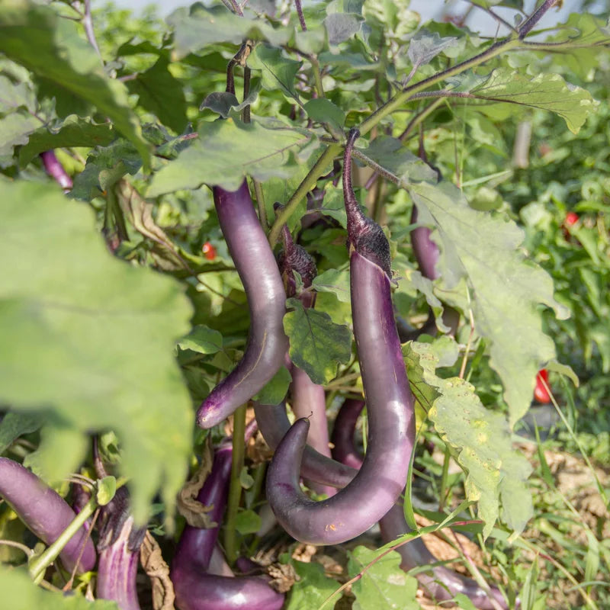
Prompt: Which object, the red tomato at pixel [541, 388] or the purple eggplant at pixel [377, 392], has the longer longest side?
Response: purple eggplant

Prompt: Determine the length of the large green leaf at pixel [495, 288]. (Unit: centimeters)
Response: 16.9

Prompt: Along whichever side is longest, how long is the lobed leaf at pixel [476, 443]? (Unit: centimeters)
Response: 16.6

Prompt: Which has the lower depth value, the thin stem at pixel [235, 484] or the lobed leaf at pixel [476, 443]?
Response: lobed leaf

